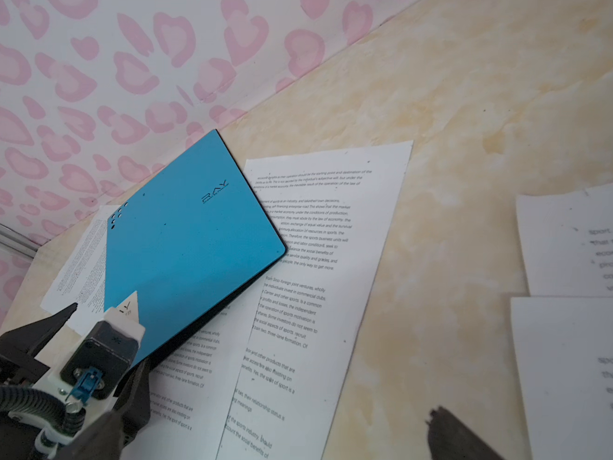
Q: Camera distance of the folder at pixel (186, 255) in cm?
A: 34.8 centimetres
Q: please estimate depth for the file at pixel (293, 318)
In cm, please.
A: 25.5 centimetres
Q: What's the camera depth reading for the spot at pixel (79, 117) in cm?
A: 50.0 centimetres
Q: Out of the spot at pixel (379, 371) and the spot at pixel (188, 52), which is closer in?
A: The spot at pixel (379, 371)
